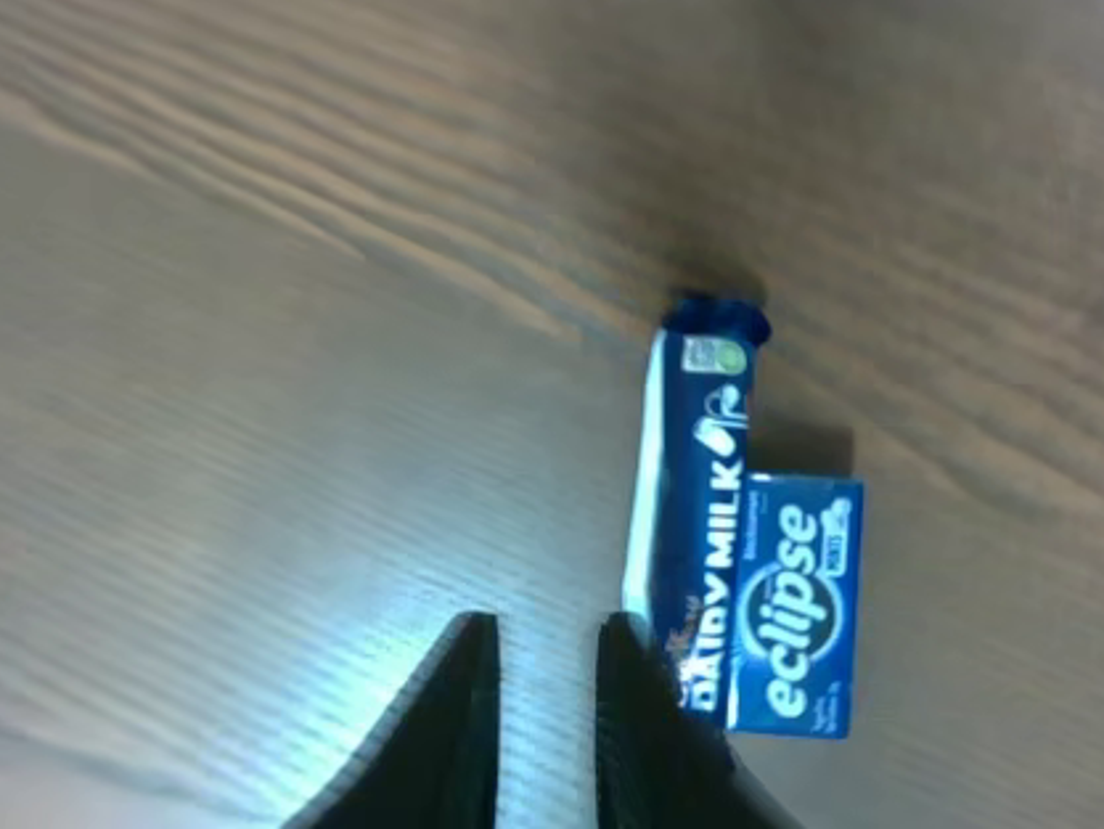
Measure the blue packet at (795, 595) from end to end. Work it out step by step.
True size ≈ 7.5 cm
Edge pixels: (787, 735), (803, 479)
Apparent size = sqrt((803 - 787)^2 + (735 - 479)^2) = 256 px
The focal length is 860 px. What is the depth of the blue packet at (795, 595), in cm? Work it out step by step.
Distance from the camera = focal length * true size / apparent size = 860 * 7.5 / 256 = 25.2 cm
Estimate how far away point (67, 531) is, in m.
0.290
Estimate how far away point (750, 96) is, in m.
0.286
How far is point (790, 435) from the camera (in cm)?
27.9
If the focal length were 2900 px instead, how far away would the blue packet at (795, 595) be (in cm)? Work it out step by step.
Distance from the camera = focal length * true size / apparent size = 2900 * 7.5 / 256 = 85.0 cm
